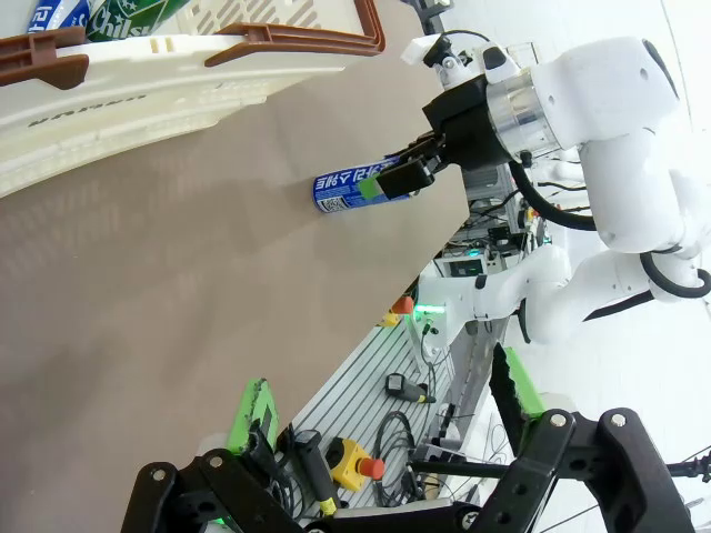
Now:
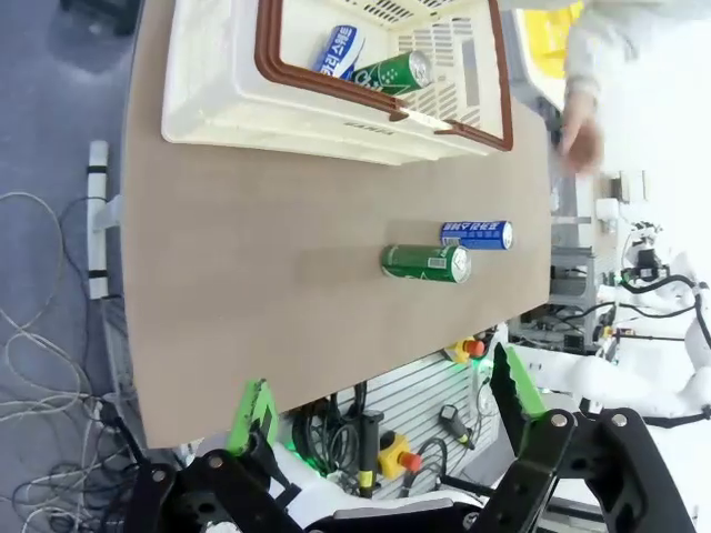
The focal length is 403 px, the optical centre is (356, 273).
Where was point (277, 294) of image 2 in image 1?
[89, 412]
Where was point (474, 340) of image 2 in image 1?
[401, 299]
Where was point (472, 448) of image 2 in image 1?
[433, 400]
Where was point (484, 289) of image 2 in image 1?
[394, 238]
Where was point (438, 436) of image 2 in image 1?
[392, 410]
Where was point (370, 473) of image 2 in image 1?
[330, 501]
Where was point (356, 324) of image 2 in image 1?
[228, 384]
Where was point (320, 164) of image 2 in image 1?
[80, 181]
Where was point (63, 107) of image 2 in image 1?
out of view
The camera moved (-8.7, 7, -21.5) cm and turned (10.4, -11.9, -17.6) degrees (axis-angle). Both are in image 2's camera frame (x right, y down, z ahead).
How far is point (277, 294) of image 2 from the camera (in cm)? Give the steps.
In image 1: (89, 412)
Lens distortion: too large to triangulate
Depth ≈ 49.2 cm
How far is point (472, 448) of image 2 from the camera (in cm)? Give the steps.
In image 1: (433, 400)
Lens distortion: too large to triangulate
Depth ≈ 115.8 cm
